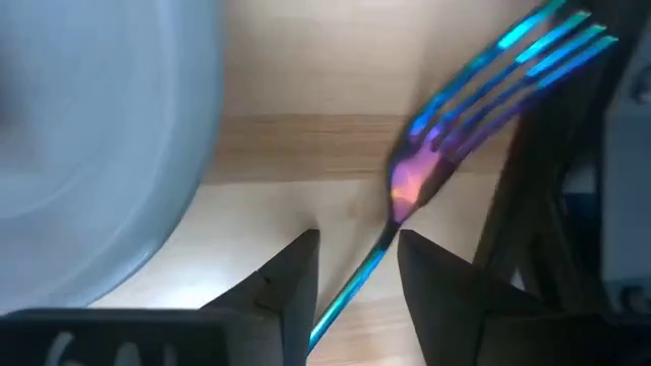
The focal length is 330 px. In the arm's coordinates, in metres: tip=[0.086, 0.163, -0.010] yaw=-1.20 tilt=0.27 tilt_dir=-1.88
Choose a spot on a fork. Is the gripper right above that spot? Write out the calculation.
Fork: pixel (441, 136)
Spot straight below the gripper: (349, 220)
Error right in the picture: about 0.029 m
Error up in the picture: about 0.031 m
Picture right, in the arm's axes = (cos(yaw), sin(yaw)) = (cos(-1.20), sin(-1.20)) = (0.362, -0.932)
Picture up, in the arm's axes = (-sin(yaw), cos(yaw)) = (0.932, 0.362)
Move = error right * picture right + error up * picture up = 0.029 * (0.362, -0.932) + 0.031 * (0.932, 0.362) = (0.039, -0.016) m
New position = tip + move = (0.086, 0.163) + (0.039, -0.016) = (0.125, 0.147) m
Distance to move = sqrt(0.039^2 + (-0.016)^2) = 0.042 m
Lined up (within 0.02 m)? 0.042 >= 0.02, so no
